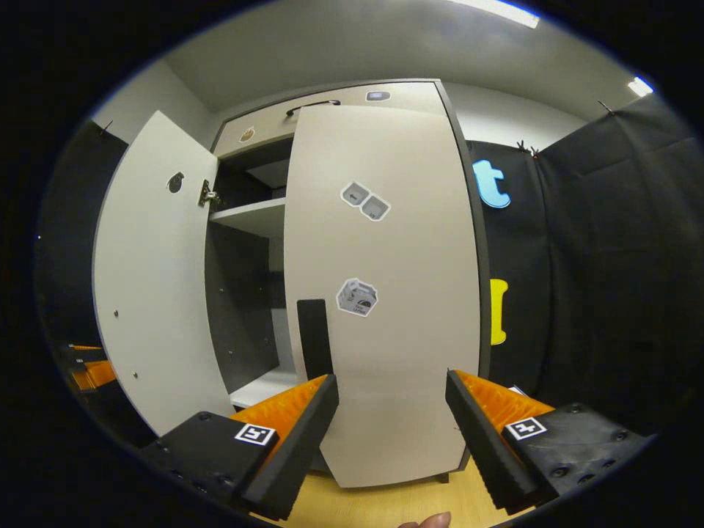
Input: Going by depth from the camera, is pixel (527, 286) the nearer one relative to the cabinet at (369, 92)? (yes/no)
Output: no
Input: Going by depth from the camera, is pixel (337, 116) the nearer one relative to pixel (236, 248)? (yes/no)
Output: yes
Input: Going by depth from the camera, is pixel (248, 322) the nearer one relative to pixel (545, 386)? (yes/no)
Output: yes
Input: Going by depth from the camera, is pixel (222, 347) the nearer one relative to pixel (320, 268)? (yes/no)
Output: no
